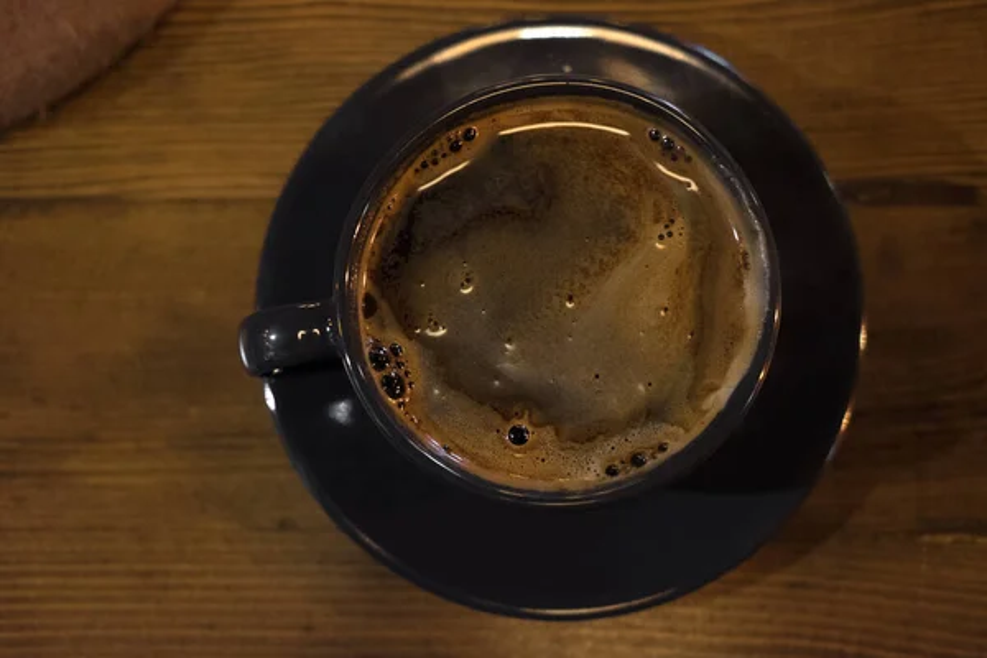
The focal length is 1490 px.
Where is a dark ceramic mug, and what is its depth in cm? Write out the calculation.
Pixel: (339, 313)
Opposite edges: (240, 342), (773, 259)
Span in the image = sqrt((773 - 240)^2 + (342 - 259)^2) = 539 px
Actual span: about 12.3 cm
Depth = focal length * actual span / span in the image = 1490 * 12.3 / 539 = 34.0 cm
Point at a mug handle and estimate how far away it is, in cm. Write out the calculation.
Pixel: (288, 338)
Opposite edges: (240, 351), (336, 324)
Span in the image = sqrt((336 - 240)^2 + (351 - 324)^2) = 100 px
Actual span: about 2.3 cm
Depth = focal length * actual span / span in the image = 1490 * 2.3 / 100 = 34.3 cm
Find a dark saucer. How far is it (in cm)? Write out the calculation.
Pixel: (617, 528)
Opposite edges: (568, 20), (573, 617)
Span in the image = sqrt((573 - 568)^2 + (617 - 20)^2) = 597 px
Actual span: about 14.9 cm
Depth = focal length * actual span / span in the image = 1490 * 14.9 / 597 = 37.2 cm
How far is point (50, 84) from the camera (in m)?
0.400
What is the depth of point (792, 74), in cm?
40.0
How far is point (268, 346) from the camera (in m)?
0.337
